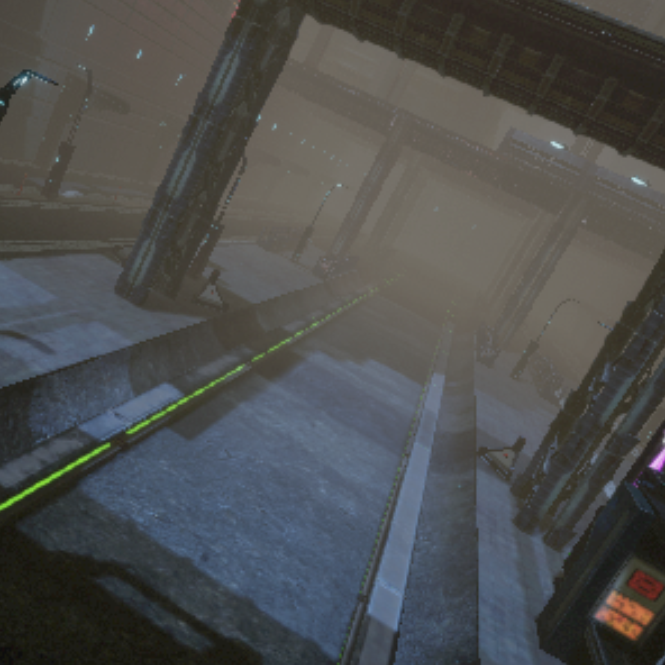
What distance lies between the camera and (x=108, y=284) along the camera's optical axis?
22.6 metres

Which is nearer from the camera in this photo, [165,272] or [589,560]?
[589,560]

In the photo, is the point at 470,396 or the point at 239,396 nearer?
the point at 239,396

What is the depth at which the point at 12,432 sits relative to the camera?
13.3 metres

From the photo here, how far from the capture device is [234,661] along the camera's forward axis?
1151 cm

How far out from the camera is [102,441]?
46.2 ft

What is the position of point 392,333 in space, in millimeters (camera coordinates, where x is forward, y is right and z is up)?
(45806, 3338, -19)

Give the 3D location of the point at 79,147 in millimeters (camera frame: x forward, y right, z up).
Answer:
(38686, -14403, 10494)

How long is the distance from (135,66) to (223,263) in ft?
47.6

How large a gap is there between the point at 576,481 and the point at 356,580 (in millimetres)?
8822

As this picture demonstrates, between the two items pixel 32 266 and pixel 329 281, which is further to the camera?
pixel 329 281

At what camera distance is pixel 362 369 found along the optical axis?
1321 inches

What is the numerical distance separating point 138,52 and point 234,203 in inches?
883

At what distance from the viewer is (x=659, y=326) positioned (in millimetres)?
19407

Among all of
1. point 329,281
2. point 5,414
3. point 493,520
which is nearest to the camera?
point 5,414

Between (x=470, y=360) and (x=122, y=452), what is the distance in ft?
106

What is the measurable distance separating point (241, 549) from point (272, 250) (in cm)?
3297

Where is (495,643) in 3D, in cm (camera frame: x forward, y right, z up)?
(1417, 290, -579)

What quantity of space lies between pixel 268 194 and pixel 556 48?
194ft

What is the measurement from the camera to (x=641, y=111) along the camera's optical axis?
18465 millimetres

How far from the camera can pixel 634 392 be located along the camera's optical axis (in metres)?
21.3

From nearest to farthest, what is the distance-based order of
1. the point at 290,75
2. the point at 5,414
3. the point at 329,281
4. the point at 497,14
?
the point at 5,414
the point at 497,14
the point at 329,281
the point at 290,75

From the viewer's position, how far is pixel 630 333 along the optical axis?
72.3ft
